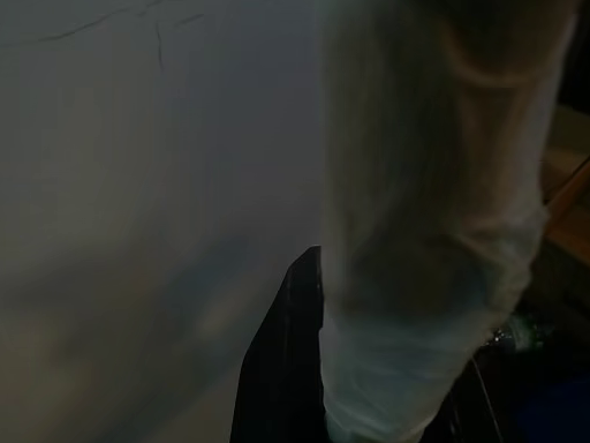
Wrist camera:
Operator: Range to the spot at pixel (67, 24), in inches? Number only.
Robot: 7.2
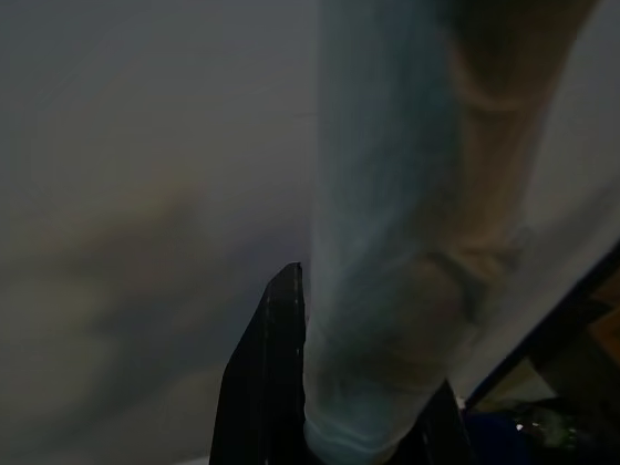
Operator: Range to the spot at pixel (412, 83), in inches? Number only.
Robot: 1.8
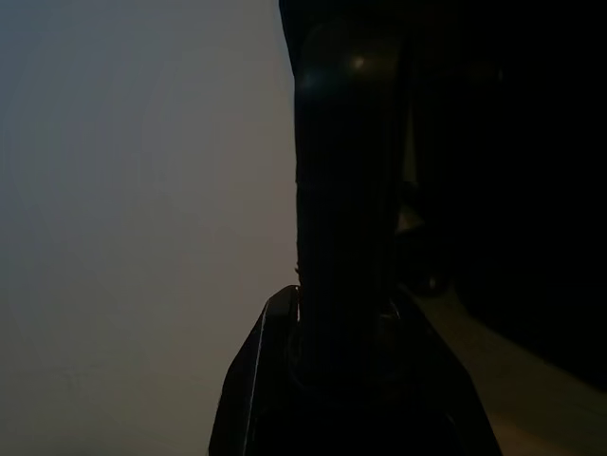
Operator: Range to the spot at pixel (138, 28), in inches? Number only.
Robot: 10.2
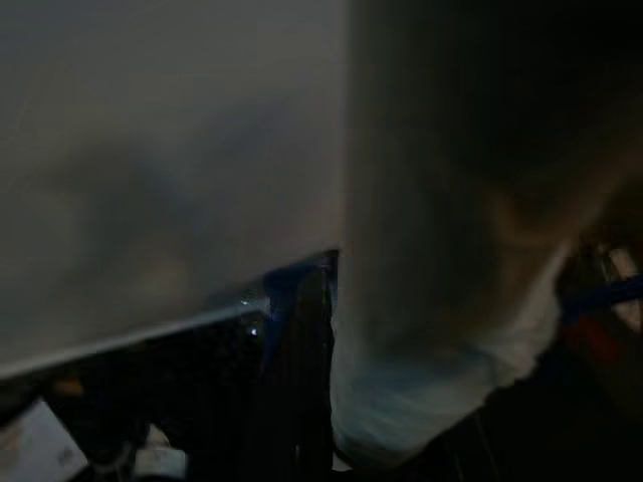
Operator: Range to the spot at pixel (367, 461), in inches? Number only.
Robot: 2.5
